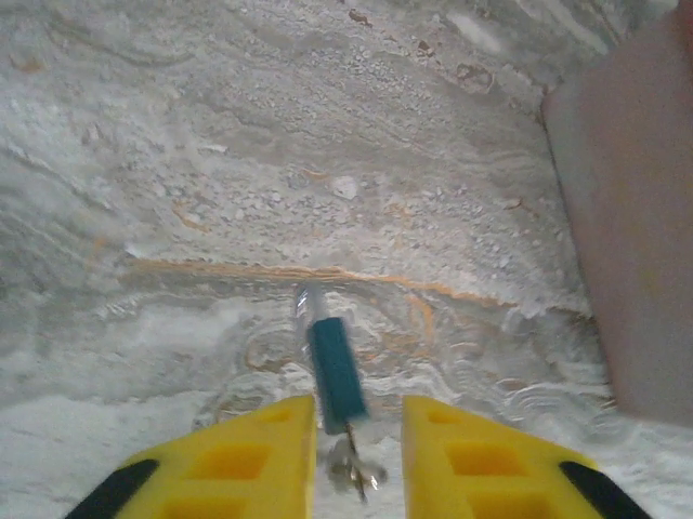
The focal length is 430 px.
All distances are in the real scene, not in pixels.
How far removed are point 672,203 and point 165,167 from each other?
0.636 ft

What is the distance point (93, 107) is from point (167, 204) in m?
0.04

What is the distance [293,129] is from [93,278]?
9.3 cm

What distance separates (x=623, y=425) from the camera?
0.680 ft

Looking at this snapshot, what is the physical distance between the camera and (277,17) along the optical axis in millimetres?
181

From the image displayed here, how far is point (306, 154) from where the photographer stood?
175 millimetres

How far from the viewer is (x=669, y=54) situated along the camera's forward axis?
147 mm

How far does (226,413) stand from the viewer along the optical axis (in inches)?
5.89

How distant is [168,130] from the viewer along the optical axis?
0.16 meters

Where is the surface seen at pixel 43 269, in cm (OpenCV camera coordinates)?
(-10.1, 0.3, 13.8)

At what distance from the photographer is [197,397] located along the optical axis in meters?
0.15

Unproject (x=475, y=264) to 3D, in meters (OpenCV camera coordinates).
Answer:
(0.057, 0.002, 0.194)

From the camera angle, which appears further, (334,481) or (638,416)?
(638,416)

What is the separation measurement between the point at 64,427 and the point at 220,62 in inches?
5.62

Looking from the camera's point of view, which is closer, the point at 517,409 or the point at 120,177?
the point at 120,177

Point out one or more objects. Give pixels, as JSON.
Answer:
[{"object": "key", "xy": [336, 373]}]

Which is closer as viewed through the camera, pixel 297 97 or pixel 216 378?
pixel 216 378

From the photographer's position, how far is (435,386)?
0.583 feet
